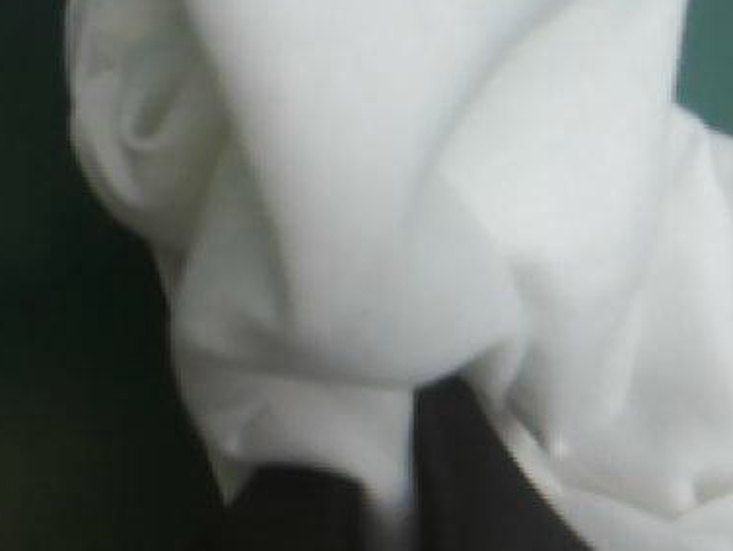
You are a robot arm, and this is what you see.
Question: Which has more distance from the camera: the spot at pixel x=314, y=359 or the spot at pixel x=712, y=538?
Answer: spot at pixel x=712, y=538

Question: I need the actual distance from the spot at pixel x=566, y=283 to the spot at pixel x=576, y=14, not the on-screen one. Use centimeters. Number only.
Answer: 3.3

Question: distance the spot at pixel x=20, y=380 and the spot at pixel x=609, y=125
Use centimeters. Number only.
Answer: 8.2

Question: Work out how far the spot at pixel x=541, y=267 is from the camera's viewpoint. Use centimeters. Number only.
Answer: 11.6

Question: distance from camera to the spot at pixel x=576, y=14? Use centimeters. Number only.
Answer: 11.0

Question: What's the distance from my viewpoint to the spot at pixel x=20, y=380? Use centimeters. Number only.
Answer: 12.9

Question: How far off is the spot at pixel x=314, y=359 from the spot at pixel x=712, y=538? Use centimeters. Number only.
Answer: 7.6

